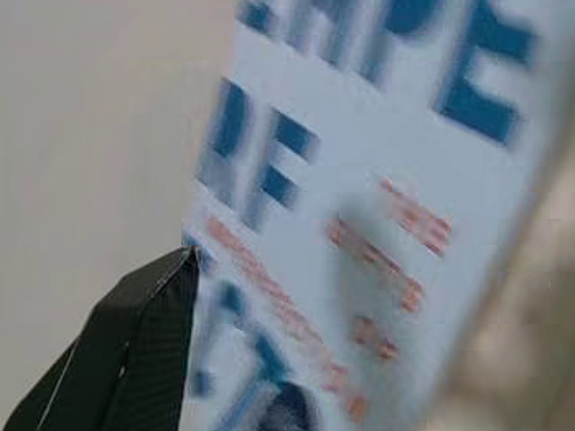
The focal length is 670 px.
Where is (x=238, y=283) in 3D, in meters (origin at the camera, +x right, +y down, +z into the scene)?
(-0.016, 0.023, 0.235)

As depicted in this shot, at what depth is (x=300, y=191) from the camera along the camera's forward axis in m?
0.22

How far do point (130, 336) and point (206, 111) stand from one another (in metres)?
0.19

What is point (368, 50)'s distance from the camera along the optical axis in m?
0.20

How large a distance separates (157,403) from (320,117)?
0.14 m

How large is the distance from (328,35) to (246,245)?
77 millimetres

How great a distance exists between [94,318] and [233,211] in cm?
15.7

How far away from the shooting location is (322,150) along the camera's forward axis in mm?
211

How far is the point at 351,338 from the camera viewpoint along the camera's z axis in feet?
0.62

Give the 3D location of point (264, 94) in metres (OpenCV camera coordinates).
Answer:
(-0.008, -0.043, 0.237)

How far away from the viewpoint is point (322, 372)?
0.646 ft

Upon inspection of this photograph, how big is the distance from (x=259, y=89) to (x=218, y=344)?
91 millimetres

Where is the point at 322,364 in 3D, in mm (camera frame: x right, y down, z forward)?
(11, 44, 198)

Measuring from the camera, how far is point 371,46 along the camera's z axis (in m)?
0.20

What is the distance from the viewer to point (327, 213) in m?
0.20

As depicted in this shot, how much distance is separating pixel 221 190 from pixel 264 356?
6.5 centimetres

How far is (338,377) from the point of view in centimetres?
19.2

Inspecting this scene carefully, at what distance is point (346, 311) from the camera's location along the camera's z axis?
7.58 inches
